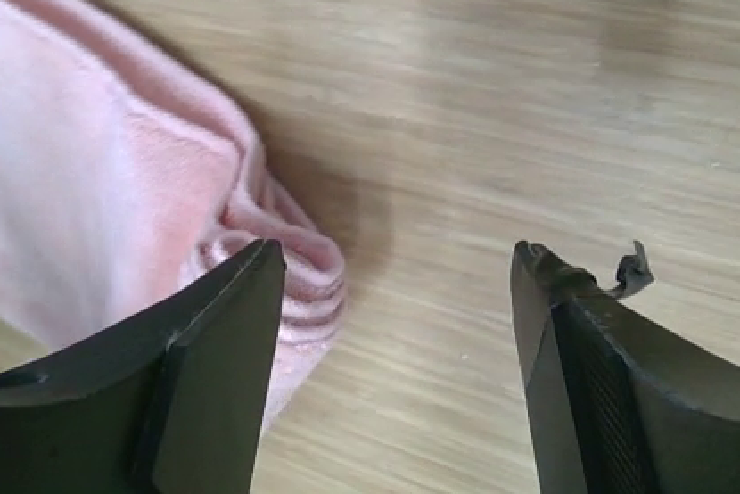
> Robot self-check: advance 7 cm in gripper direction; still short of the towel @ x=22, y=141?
yes
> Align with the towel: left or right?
left
